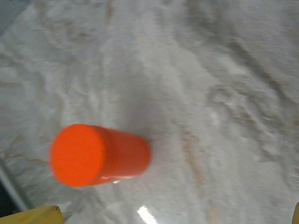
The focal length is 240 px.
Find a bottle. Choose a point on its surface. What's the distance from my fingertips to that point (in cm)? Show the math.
Where the fingertips would meet: pixel (178, 215), depth ≈ 9.3 cm
Bottle: pixel (98, 155), depth ≈ 18.5 cm
Ahead = object depth - fingertip depth = 18.5 - 9.3 = 9.2 cm
Right of the fingertips ≈ -6.0 cm
Down from the fingertips ≈ -1.2 cm
Total distance = sqrt(ahead^2 + right^2 + down^2) = sqrt(9.2^2 + (-6.0)^2 + (-1.2)^2) = 11.0 cm
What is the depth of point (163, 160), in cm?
28.4
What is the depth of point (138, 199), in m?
0.286
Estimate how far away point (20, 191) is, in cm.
32.8
